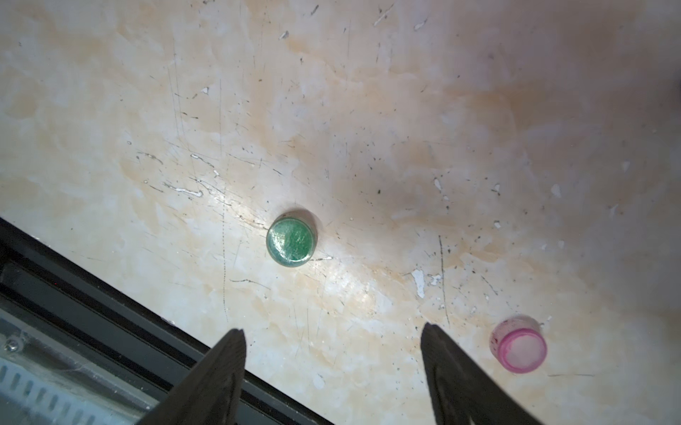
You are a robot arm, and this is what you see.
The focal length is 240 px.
**Tell me the width of the green lid at (292, 236) in the real world.
[A] 3.2 centimetres
[B] 1.8 centimetres**
[A]

**Give me the direct distance from the green lid at (292, 236) to the pink lid at (520, 346).
[A] 17.7 centimetres
[B] 28.6 centimetres
[C] 11.0 centimetres
[D] 6.8 centimetres**
[A]

**In this picture, how far from the camera is the green lid at (292, 236)?
[A] 8.5 centimetres
[B] 15.7 centimetres**
[B]

**How far off is the pink lid at (520, 346) from whoever took this picture?
[A] 16.9 centimetres
[B] 11.2 centimetres**
[A]

